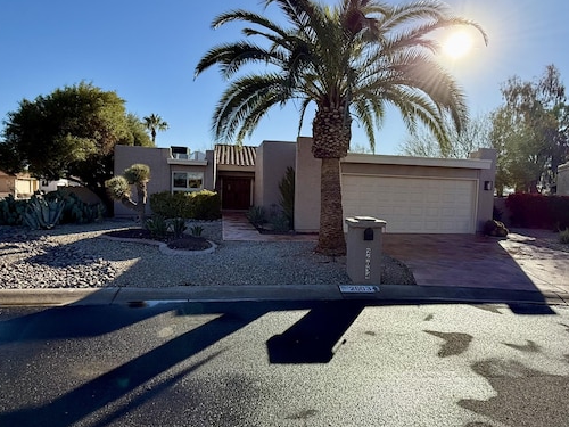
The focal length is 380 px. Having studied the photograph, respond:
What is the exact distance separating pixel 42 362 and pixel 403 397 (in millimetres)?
3680

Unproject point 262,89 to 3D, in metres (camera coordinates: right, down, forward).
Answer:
(-0.59, -3.32, 10.09)

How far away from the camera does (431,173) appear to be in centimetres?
1481

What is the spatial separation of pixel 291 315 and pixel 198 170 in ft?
52.0

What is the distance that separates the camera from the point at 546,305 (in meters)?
6.73

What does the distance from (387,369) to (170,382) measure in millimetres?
2260

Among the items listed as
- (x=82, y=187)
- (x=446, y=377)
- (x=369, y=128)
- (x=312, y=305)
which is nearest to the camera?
(x=446, y=377)

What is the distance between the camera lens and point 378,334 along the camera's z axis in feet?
16.7

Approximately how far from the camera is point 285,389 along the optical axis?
3608mm

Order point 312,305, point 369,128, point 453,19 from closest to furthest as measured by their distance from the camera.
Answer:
point 312,305
point 453,19
point 369,128

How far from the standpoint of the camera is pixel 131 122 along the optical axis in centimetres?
2369

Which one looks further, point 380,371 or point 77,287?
point 77,287

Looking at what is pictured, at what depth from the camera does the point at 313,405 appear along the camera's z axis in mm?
3358

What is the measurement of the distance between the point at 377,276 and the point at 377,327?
2.19m

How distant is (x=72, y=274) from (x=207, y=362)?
4.69 metres

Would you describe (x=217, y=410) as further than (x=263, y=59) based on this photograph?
No

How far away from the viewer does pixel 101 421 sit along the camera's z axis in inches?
120

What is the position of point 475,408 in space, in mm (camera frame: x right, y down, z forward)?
(1714, 1748, 3362)

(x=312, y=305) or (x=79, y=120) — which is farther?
(x=79, y=120)

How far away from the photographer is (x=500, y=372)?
4.05 m

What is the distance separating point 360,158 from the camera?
1396cm

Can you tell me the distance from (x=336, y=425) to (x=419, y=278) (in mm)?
5569

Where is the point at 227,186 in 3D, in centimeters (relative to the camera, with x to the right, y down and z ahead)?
(-399, -191, 2640)
